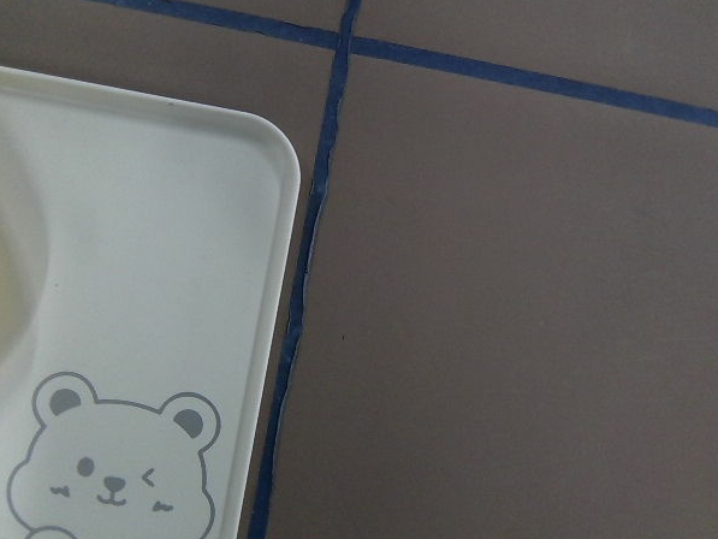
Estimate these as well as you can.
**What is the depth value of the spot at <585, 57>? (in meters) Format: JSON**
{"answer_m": 0.324}

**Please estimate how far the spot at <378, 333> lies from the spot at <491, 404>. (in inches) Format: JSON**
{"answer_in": 3.1}

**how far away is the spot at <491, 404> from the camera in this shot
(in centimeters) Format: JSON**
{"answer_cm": 32.2}

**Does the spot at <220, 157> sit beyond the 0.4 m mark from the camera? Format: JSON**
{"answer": false}

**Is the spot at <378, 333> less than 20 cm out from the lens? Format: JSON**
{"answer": false}

